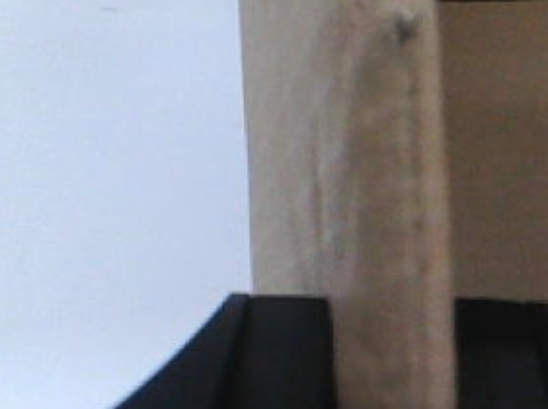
> How far is the white table at <0, 158> from me, looking through this camera?
A: 0.321 m
B: 0.098 m
C: 0.177 m
D: 0.581 m
D
> For the log: distance between the white table at <0, 158> and pixel <307, 341>?
A: 0.506 m
B: 0.802 m
A
> I need to know which is nearer the camera, pixel <215, 386> or pixel <30, 152>.
A: pixel <30, 152>
B: pixel <215, 386>
B
> Work out how far pixel <420, 217> is from the camera's viewpoint.
A: 0.158 m
B: 0.302 m
C: 0.083 m
D: 0.577 m
C
> How far into the scene is pixel <307, 341>, counting from the camera?
A: 0.379 m
B: 0.102 m
C: 0.729 m
D: 0.197 m
B
> is the camera less than 0.2 m away from pixel <12, 300>
A: No
B: Yes
A
> Tell me the distance between the camera and pixel <104, 172>.
A: 0.584 m
B: 1.175 m
A
> what depth is pixel <90, 108> at
A: 0.600 m
B: 0.423 m
A
